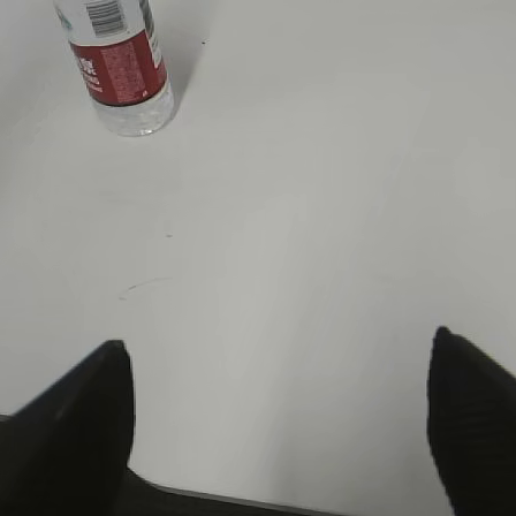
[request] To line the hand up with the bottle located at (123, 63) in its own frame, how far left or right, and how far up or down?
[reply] Left 10.3cm, then up 3.1cm.
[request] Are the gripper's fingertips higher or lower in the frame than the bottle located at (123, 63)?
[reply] Lower.
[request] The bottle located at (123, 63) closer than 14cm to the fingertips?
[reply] No.
